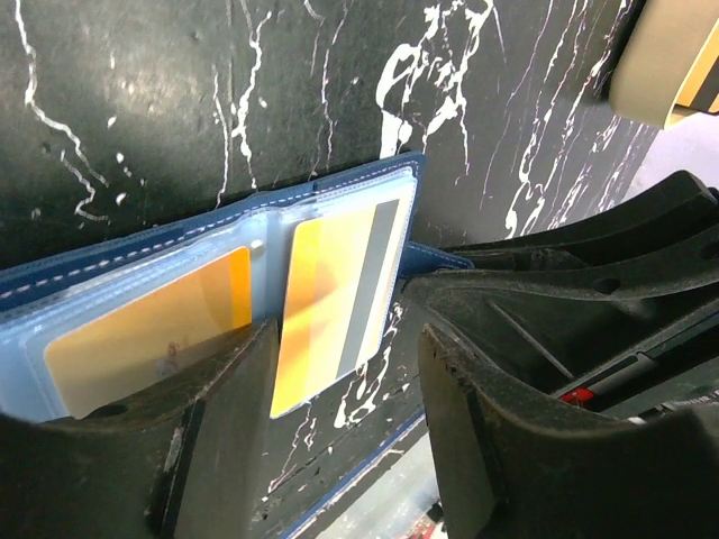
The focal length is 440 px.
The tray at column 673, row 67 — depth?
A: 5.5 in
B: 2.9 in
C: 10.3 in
C
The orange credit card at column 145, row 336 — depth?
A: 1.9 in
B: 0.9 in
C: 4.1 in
C
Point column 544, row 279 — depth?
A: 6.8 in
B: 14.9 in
A
